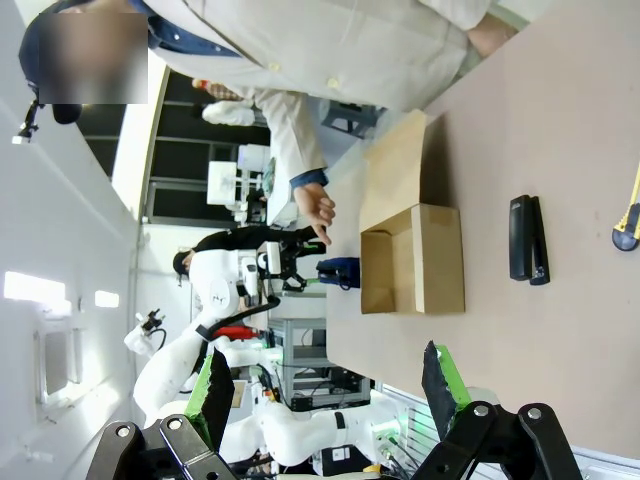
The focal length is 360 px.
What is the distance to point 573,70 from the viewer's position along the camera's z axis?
0.36 metres

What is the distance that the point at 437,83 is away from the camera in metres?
0.67

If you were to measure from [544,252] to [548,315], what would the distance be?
8.4 cm

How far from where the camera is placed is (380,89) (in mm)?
685

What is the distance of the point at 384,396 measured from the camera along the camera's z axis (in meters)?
1.06

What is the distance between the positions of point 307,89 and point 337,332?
2.424ft

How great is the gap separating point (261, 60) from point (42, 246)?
8.665ft

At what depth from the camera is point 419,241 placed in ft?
1.89

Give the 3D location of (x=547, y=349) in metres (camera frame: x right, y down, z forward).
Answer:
(0.303, 0.126, 0.410)

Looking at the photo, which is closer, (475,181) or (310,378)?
(475,181)

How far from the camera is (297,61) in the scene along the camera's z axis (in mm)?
616

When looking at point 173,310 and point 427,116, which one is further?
point 173,310

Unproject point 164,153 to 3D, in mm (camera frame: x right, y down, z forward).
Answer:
(-3039, -1981, 6534)

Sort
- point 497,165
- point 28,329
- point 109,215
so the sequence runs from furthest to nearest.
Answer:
1. point 109,215
2. point 28,329
3. point 497,165

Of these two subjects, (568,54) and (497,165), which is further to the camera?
(497,165)

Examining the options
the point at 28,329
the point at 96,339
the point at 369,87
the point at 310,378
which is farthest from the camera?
the point at 96,339

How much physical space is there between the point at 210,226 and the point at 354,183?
5.91m

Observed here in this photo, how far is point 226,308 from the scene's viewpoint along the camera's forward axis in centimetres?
92.1

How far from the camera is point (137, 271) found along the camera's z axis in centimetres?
595.5

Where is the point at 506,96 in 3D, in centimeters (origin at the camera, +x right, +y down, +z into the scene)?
(29.3, -24.8, 48.5)

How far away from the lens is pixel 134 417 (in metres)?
4.93

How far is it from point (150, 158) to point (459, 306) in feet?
23.29

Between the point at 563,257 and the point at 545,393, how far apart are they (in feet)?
0.60
